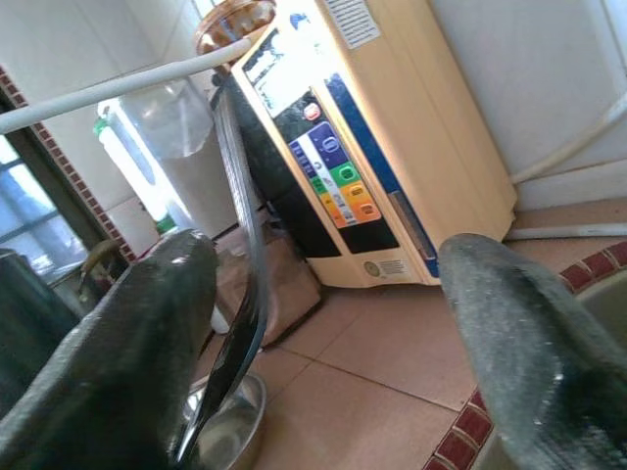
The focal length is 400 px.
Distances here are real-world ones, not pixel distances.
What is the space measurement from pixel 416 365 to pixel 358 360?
2.59 inches

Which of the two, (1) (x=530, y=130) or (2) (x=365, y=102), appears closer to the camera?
(2) (x=365, y=102)

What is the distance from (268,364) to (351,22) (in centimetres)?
36.1

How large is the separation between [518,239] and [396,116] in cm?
18.8

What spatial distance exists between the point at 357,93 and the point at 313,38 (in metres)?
0.055

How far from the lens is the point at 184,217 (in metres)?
0.485

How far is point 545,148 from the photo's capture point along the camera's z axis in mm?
380

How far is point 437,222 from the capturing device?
1.062 ft

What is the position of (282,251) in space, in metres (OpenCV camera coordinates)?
(-0.036, 0.027, 0.476)

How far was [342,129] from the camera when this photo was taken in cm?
33.2

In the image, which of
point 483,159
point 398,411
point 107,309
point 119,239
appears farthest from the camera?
point 119,239

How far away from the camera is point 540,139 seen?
0.380 metres

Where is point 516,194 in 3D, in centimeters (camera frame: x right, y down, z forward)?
(22.6, -3.8, 42.5)

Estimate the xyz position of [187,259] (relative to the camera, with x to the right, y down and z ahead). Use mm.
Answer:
(-26, 7, 82)

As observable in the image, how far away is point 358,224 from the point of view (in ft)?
1.253

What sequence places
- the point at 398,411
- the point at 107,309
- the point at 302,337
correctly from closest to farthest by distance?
the point at 107,309, the point at 398,411, the point at 302,337

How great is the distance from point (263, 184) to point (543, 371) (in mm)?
443

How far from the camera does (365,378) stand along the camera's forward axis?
0.330 m

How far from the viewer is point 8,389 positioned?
1.161 feet

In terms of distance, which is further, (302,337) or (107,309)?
(302,337)

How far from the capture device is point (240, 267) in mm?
449

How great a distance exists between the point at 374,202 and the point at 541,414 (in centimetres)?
29.3
